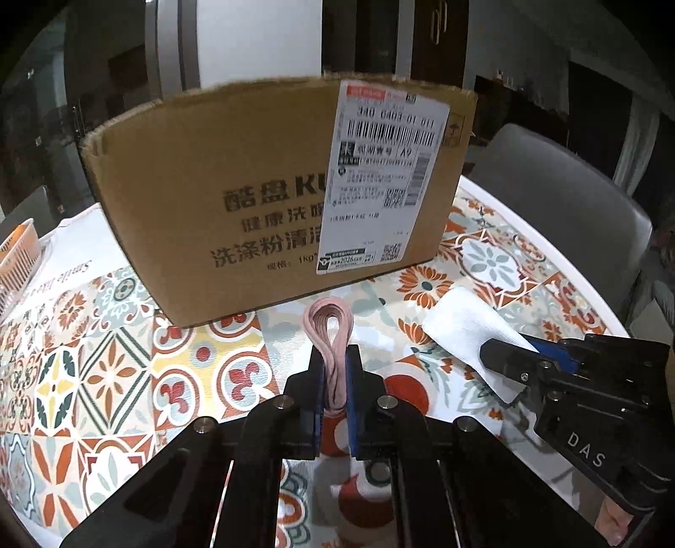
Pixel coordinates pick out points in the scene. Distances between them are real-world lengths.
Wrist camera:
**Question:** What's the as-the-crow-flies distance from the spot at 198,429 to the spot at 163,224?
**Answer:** Roughly 0.100 m

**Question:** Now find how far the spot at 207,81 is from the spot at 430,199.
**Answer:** Roughly 1.250 m

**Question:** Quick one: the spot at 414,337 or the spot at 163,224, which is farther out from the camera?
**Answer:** The spot at 414,337

